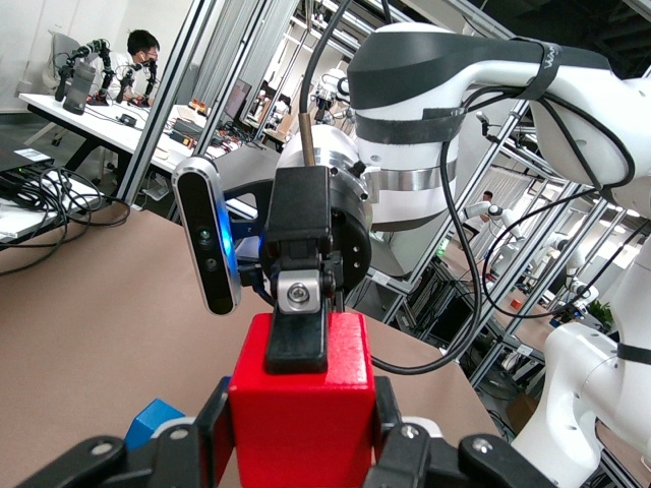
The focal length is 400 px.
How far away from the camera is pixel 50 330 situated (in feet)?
2.011

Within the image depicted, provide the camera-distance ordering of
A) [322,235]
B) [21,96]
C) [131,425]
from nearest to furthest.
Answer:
[322,235], [131,425], [21,96]

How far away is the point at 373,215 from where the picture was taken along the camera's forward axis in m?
0.369

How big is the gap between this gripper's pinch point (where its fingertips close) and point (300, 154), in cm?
18.3

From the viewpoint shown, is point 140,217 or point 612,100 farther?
point 140,217

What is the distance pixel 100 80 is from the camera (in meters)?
2.025

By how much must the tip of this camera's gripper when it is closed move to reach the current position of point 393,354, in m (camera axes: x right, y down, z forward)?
(0.202, 0.252, 1.006)

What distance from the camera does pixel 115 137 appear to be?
1718mm

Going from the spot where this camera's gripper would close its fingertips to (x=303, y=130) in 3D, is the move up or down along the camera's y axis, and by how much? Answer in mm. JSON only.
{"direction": "up", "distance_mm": 132}

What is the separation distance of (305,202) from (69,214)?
99.9 cm

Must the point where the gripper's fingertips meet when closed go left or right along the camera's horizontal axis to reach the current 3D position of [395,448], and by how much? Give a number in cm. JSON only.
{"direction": "right", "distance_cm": 2.8}

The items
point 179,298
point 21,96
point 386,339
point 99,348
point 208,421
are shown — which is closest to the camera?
point 208,421

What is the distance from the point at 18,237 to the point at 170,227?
1.416 ft

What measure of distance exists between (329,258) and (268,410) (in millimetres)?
63

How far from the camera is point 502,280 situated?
1.384m

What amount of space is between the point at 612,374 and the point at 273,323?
2.192 feet

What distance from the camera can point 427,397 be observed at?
1.034 metres

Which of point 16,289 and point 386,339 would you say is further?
point 386,339

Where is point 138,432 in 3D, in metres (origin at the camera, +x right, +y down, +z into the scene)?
(-0.239, 0.233, 0.493)

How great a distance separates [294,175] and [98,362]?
0.582 metres

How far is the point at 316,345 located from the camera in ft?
0.434

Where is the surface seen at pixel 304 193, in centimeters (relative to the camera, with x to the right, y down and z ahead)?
(-1.0, -2.4, 17.0)

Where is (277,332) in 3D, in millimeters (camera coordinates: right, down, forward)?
(-18, 30, 139)

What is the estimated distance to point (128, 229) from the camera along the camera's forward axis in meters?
1.039

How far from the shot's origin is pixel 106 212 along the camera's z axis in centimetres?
104.6

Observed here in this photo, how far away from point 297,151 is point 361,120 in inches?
2.83

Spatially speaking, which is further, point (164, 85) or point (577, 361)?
point (164, 85)
